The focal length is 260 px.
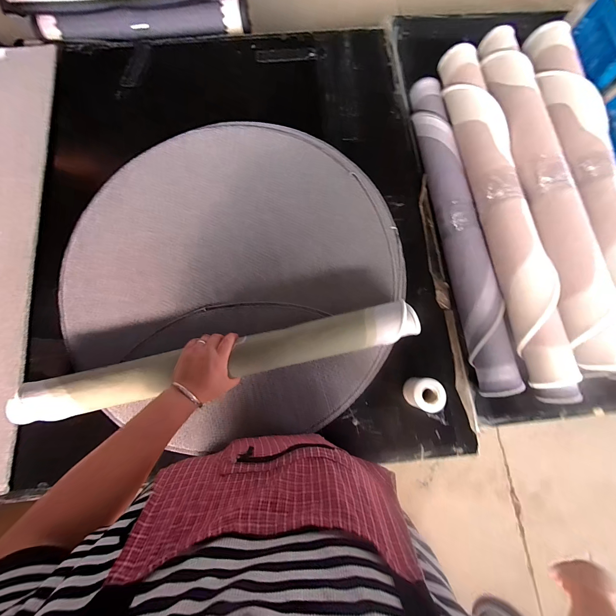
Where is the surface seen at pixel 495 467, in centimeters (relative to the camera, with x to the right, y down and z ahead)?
(102.2, 87.1, 141.6)

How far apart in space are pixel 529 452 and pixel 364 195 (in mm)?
1736

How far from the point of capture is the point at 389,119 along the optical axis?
0.729 meters

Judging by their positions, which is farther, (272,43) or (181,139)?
(272,43)

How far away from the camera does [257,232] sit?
0.622 metres

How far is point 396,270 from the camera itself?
2.015ft

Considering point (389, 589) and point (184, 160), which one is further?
point (184, 160)

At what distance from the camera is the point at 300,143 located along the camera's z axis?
27.06 inches

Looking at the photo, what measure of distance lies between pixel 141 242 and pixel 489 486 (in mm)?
1954

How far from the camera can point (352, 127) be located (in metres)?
0.735

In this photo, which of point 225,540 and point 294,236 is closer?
point 225,540

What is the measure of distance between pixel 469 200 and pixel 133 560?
77.6 cm

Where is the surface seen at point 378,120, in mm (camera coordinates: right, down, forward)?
(201, -531, 736)

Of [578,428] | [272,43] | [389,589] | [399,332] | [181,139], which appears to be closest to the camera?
[389,589]

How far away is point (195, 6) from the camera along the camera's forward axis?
3.413 ft

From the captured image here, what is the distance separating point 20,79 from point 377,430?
1.358 m

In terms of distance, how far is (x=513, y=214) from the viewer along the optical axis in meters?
0.531

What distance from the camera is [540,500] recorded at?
54.60 inches

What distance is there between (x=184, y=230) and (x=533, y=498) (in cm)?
209.1

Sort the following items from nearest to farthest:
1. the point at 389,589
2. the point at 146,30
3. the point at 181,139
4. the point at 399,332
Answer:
1. the point at 389,589
2. the point at 399,332
3. the point at 181,139
4. the point at 146,30

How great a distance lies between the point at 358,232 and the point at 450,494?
1603 mm

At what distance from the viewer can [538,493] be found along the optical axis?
139.5 centimetres

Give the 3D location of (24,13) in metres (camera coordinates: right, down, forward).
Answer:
(-1.013, -1.052, 0.927)
